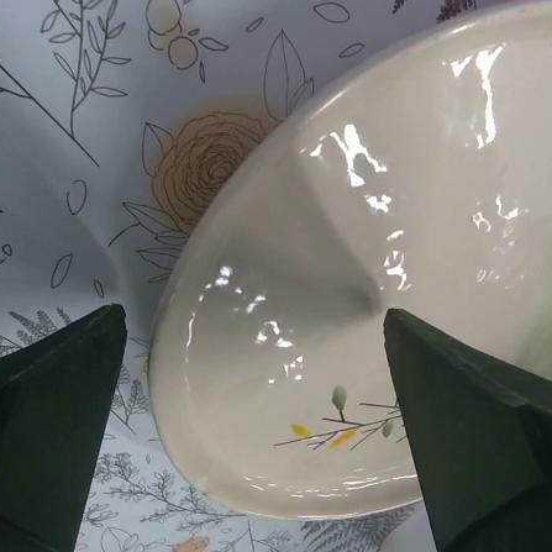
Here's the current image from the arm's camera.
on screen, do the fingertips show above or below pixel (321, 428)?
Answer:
The fingertips appear above pixel (321, 428) in the picture.
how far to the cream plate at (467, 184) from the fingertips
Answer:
It's 7.7 centimetres.
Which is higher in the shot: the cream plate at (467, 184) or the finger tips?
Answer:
The cream plate at (467, 184) is higher in the shot.
